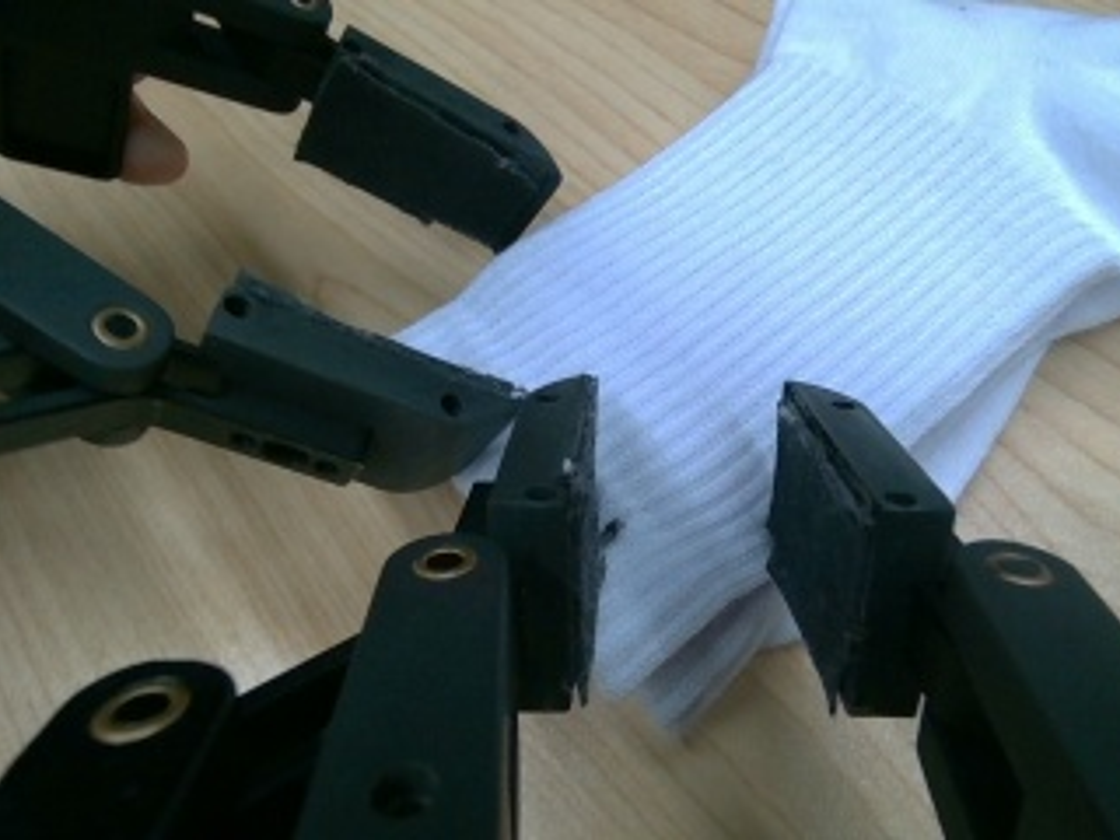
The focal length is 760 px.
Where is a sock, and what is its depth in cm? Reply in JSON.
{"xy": [978, 169], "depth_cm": 12.7}
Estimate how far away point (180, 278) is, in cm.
17.0
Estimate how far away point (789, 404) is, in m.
0.092
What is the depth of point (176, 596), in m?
0.131
